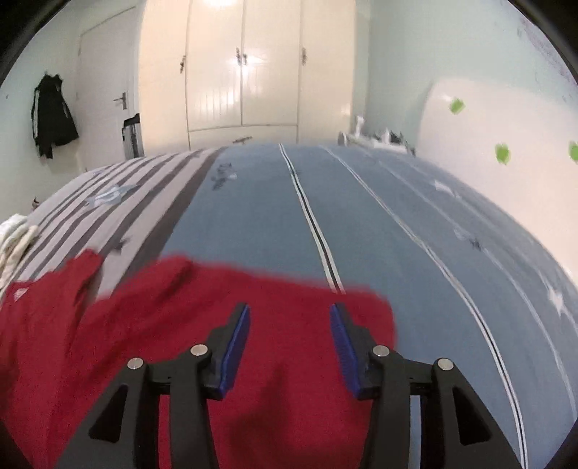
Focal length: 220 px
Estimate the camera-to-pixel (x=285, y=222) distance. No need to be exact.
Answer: roughly 35 cm
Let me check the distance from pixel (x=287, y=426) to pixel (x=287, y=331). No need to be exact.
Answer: roughly 9 cm
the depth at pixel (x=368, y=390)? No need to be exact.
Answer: roughly 6 cm
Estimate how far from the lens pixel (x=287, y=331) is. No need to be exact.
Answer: roughly 19 cm
